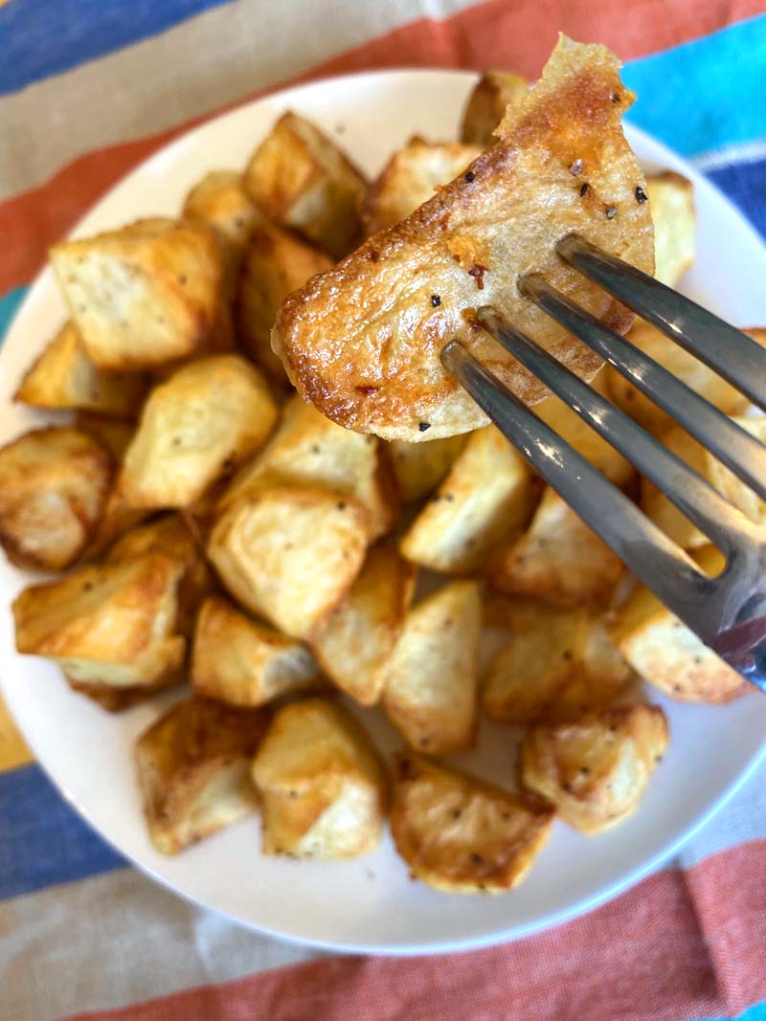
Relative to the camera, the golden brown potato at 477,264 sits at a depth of 15 cm.
